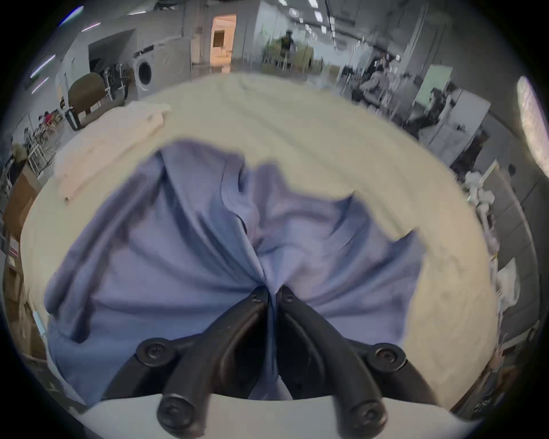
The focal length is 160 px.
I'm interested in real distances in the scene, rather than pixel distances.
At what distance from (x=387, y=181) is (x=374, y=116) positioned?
0.562m

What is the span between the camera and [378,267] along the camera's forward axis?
156 mm

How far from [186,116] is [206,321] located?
330 mm

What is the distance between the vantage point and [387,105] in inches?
103.15

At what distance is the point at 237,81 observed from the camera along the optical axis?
0.442 m

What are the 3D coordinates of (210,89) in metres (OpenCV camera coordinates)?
(-0.196, -0.393, 0.358)

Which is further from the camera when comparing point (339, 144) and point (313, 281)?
point (339, 144)

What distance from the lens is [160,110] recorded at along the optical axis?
237mm

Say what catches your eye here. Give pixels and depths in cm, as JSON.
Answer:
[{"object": "blue shirt", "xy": [184, 253], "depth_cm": 13.2}]

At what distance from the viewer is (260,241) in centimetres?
15.2

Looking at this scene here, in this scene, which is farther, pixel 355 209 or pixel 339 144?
pixel 339 144

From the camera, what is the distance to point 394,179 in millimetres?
249

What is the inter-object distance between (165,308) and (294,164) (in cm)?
21.2

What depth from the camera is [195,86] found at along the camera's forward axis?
383 mm

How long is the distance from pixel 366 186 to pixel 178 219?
24.6 cm

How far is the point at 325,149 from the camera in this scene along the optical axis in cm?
23.8

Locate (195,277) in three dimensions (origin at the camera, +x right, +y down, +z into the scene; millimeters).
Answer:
(-68, 50, 124)
